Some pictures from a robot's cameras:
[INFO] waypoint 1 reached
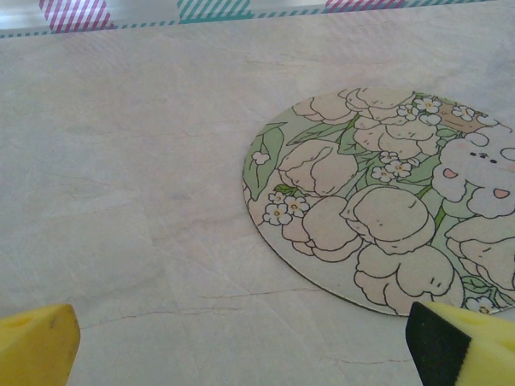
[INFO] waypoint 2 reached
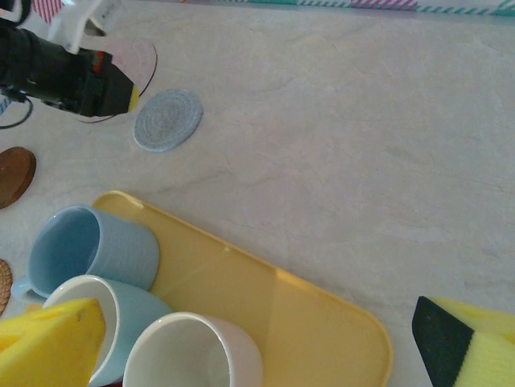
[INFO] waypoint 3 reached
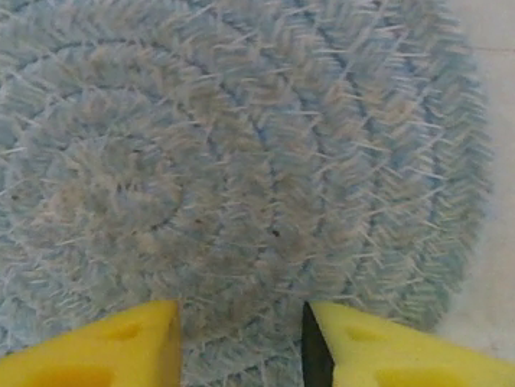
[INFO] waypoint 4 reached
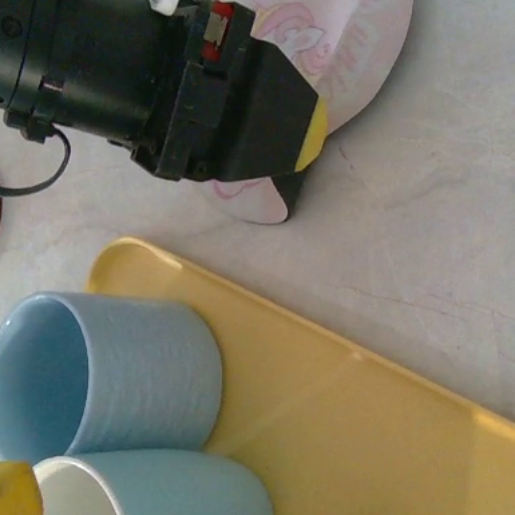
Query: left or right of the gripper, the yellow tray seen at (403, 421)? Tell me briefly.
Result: right
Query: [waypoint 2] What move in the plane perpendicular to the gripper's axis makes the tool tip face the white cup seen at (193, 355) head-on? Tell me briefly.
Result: Just 5.3 centimetres left and 16.8 centimetres down.
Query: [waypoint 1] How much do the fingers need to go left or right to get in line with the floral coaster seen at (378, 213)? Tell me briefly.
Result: 7.7 centimetres right, more or less.
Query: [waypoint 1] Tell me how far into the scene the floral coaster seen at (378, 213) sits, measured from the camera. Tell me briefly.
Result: Depth: 18.8 centimetres.
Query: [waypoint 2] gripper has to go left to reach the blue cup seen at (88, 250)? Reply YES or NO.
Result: YES
